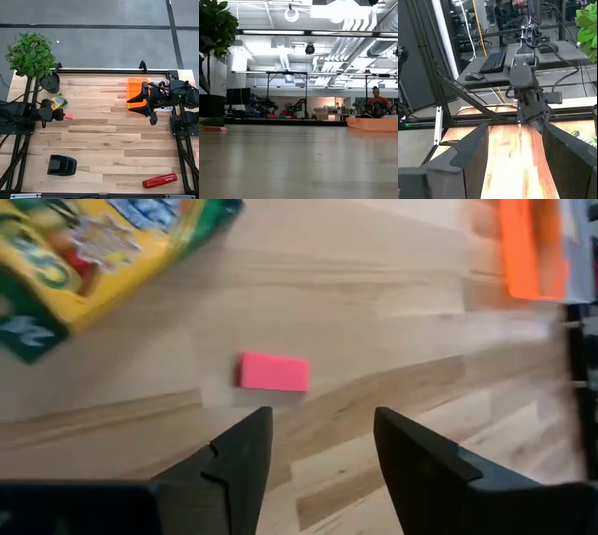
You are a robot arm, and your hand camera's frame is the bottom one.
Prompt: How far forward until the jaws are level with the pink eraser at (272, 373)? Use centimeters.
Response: Approximately 8 cm.

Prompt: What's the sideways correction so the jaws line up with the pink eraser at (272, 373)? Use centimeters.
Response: Something like 3 cm left.

